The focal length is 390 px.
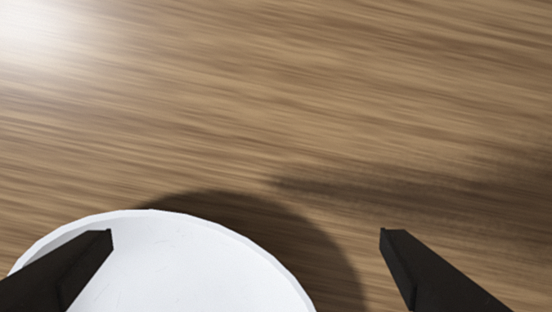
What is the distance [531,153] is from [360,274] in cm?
9.7

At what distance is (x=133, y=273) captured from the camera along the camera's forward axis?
0.20 m

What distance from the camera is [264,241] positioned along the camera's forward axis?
0.19 metres

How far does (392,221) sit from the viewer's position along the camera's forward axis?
0.18 metres

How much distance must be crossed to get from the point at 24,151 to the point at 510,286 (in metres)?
0.24

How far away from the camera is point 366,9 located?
0.511ft

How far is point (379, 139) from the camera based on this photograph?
17.3cm

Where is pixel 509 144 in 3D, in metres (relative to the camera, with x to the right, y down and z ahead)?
(0.103, -0.005, 0.171)

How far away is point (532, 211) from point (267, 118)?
0.13 meters

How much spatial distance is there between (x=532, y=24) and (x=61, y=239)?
0.21 meters

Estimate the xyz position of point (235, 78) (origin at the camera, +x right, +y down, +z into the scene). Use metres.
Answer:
(-0.018, -0.033, 0.167)

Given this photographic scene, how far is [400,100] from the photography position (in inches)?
6.58

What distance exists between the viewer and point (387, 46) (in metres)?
0.16

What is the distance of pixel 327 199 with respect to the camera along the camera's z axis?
0.18 m
